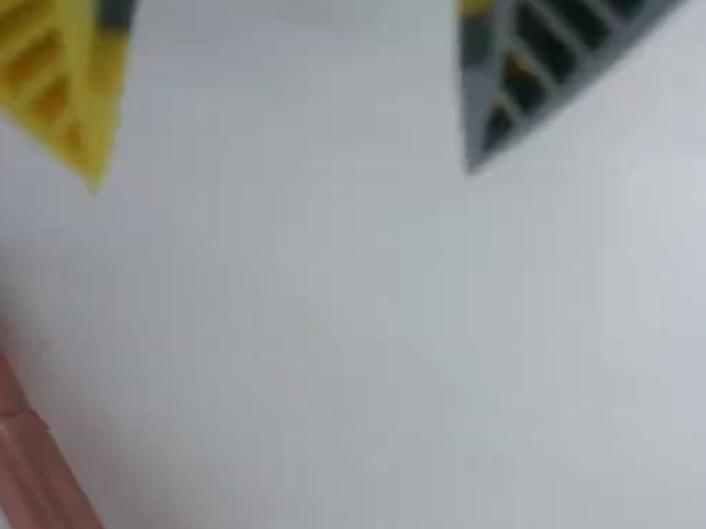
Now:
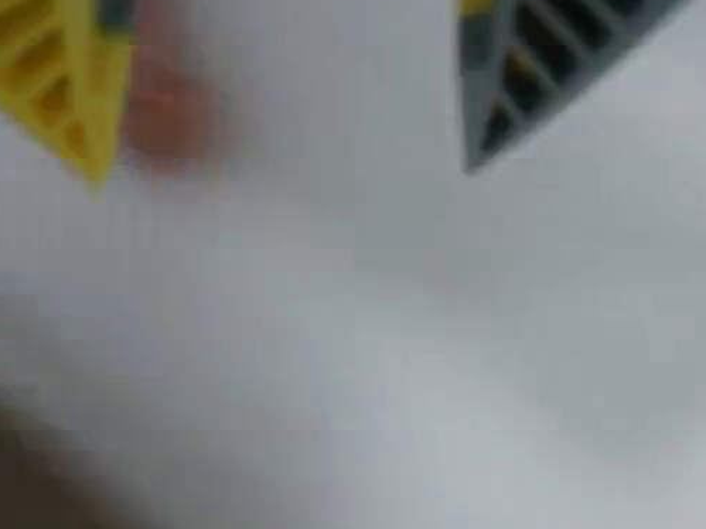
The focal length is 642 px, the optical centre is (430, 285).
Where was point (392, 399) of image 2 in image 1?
[339, 203]
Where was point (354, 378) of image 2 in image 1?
[284, 193]
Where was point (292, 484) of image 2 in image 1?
[260, 338]
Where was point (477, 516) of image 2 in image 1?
[495, 307]
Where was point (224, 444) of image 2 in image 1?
[163, 317]
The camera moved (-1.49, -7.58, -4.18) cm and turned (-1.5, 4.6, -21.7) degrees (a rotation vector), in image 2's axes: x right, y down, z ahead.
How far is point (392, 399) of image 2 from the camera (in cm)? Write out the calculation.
In image 1: (339, 203)
Lens distortion: small
With the camera's turn undone = (339, 203) rotated by (1.5, -4.6, 21.7) degrees = (327, 147)
Disparity in y = 147 - 399 = -252 px
Pixels from centre = 147 - 285 = -138 px
Depth = (focal length × move down - pixels from centre × move ahead) / disparity = (642 × (-7.58) - (-138) × (-4.18)) / (-252) = (-4866.36 - 576.84) / (-252) = -5443.2 / (-252) = 21.6 cm
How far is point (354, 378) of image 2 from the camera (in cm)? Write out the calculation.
In image 1: (284, 193)
Lens distortion: small
With the camera's turn undone = (284, 193) rotated by (1.5, -4.6, 21.7) degrees = (278, 116)
Disparity in y = 116 - 378 = -262 px
Pixels from centre = 116 - 285 = -169 px
Depth = (focal length × move down - pixels from centre × move ahead) / disparity = (642 × (-7.58) - (-169) × (-4.18)) / (-262) = (-4866.36 - 706.42) / (-262) = -5572.78 / (-262) = 21.3 cm
